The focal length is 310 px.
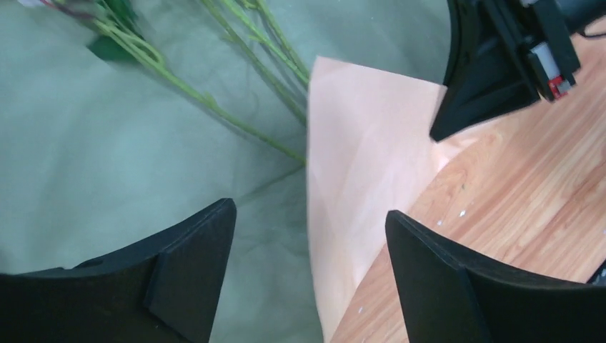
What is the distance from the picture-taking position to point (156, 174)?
9.88 inches

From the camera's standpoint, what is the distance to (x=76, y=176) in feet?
0.792

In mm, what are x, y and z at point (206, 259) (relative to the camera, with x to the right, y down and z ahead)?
(-41, 33, 122)

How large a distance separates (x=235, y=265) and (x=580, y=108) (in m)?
0.397

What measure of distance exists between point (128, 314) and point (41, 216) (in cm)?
23.0

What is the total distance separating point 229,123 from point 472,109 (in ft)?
0.651

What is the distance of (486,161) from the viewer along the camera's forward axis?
306mm

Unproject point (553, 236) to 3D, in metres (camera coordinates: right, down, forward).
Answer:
(0.247, 0.062, 0.307)

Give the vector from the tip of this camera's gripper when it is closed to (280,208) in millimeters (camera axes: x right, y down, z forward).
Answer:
(-23, 10, 116)

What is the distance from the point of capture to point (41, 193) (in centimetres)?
23.6

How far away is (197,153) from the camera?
259 millimetres

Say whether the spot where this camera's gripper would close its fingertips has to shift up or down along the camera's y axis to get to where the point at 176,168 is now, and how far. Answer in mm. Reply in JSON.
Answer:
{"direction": "up", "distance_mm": 23}

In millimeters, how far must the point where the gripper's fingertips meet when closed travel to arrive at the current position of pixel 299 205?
120

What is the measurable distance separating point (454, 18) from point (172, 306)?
24.6cm

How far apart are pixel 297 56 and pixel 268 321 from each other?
0.235m

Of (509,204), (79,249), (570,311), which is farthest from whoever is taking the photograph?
(509,204)

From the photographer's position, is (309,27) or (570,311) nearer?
(570,311)

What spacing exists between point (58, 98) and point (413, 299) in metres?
0.296

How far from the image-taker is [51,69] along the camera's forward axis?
0.249 m

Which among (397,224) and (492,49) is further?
(492,49)

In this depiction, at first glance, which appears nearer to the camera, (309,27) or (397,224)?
(397,224)

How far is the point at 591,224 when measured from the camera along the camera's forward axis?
31.6 centimetres

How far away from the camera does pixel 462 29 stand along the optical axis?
0.691 feet

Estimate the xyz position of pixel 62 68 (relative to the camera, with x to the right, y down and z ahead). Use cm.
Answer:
(-20.2, -8.7, 25.0)

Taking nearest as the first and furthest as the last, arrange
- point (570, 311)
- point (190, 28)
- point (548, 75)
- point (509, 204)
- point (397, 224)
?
point (570, 311)
point (397, 224)
point (548, 75)
point (190, 28)
point (509, 204)

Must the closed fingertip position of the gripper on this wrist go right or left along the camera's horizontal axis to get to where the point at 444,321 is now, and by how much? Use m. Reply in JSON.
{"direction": "right", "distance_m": 0.039}

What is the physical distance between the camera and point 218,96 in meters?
0.269
